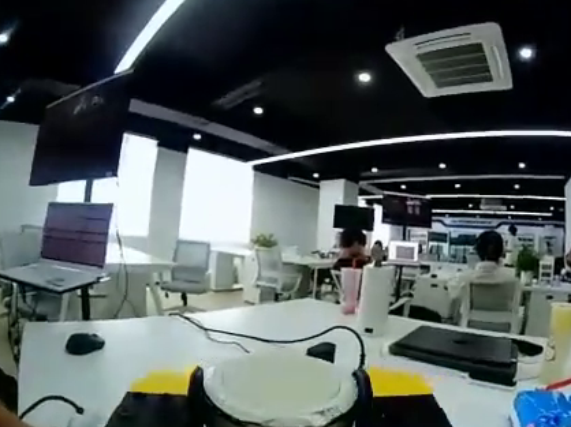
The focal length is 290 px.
**Question:** Estimate the camera's range to pixel column 135, row 188. Answer in meters.
**Answer:** 4.24

**Question:** Please tell me the depth of pixel column 59, row 163 as seen from the camera. Answer in meters.
**Answer:** 0.79

**Question:** Camera-to-pixel column 395, row 258 range in meters?
**Answer:** 2.97

**Question:** What's the distance from my viewpoint to pixel column 346, row 399 in meters?
**Answer:** 0.08

**Question:** Which is the closer of the two, pixel column 211, row 27 or pixel column 226, row 274?
**Answer:** pixel column 211, row 27

**Question:** From the camera, how far is pixel column 421, row 306 in meters?
**Answer:** 2.40

**Question:** What's the straight distance from pixel column 346, row 399 over to pixel column 211, row 27 in meters?
**Answer:** 3.01

**Question:** Pixel column 226, row 274 and pixel column 135, row 188: distance in meters?
**Answer:** 2.07

